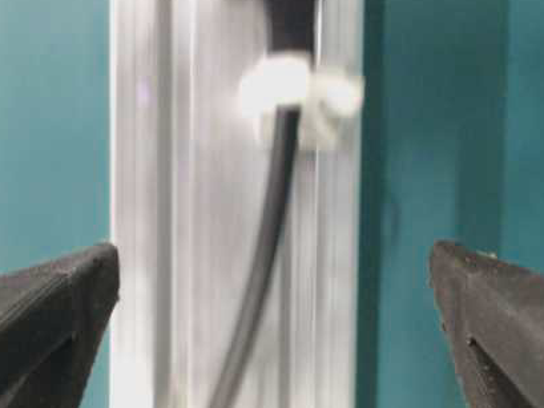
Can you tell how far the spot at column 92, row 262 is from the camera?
13.7 cm

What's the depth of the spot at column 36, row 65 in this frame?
23.1 cm

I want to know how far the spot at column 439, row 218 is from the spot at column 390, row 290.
2.4 cm

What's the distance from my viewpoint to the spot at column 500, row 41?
23.8 cm

